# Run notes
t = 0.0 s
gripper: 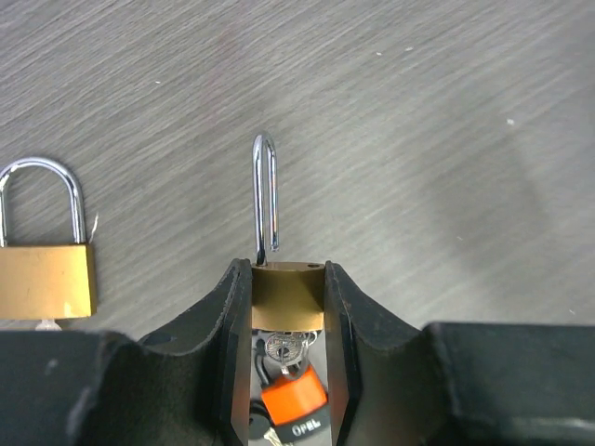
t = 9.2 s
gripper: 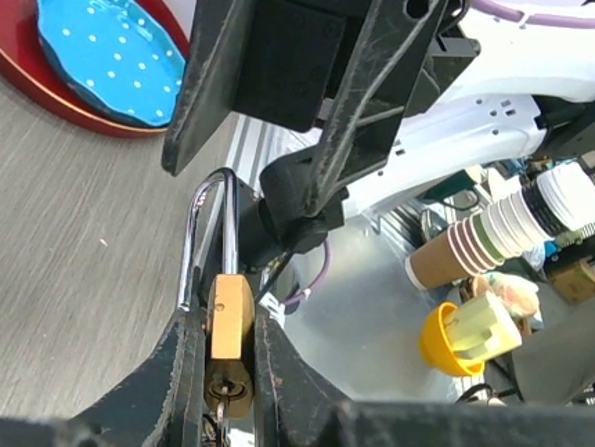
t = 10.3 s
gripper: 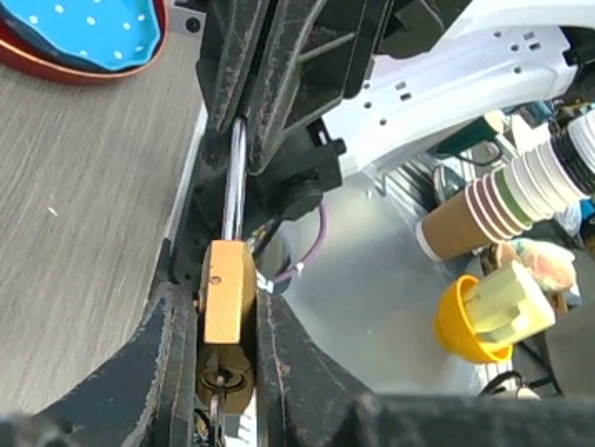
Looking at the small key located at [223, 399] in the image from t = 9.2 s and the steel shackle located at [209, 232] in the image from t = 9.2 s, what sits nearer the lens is the small key.
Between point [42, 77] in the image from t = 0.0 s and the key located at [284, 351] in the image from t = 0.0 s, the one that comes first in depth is the key located at [284, 351] in the image from t = 0.0 s.
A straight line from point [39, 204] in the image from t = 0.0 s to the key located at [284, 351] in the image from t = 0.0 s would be 21.3 centimetres long.
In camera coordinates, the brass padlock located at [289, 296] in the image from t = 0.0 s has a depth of 13.4 centimetres.
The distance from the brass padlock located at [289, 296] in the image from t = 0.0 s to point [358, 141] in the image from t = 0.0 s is 15.8 centimetres.
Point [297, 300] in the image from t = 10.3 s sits 65.4 centimetres from the camera.
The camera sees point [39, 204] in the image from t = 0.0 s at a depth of 25.3 centimetres.
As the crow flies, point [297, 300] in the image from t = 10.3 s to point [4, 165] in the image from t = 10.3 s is 31.2 centimetres.
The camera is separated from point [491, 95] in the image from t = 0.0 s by 25.9 centimetres.
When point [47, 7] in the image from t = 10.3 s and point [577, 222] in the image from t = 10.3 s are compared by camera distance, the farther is point [577, 222] in the image from t = 10.3 s.
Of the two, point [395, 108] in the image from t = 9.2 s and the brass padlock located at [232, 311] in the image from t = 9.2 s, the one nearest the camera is the brass padlock located at [232, 311] in the image from t = 9.2 s.
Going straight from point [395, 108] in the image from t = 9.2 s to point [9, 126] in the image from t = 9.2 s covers 38.4 centimetres.
